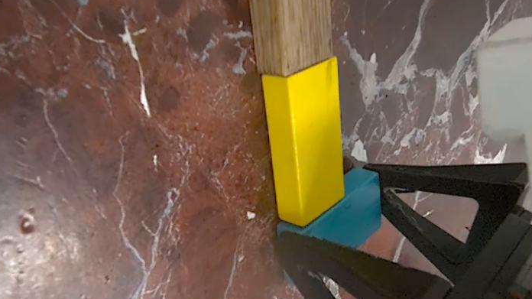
So how long's the yellow block located at (303, 99) (cm)? Answer: 5.8 cm
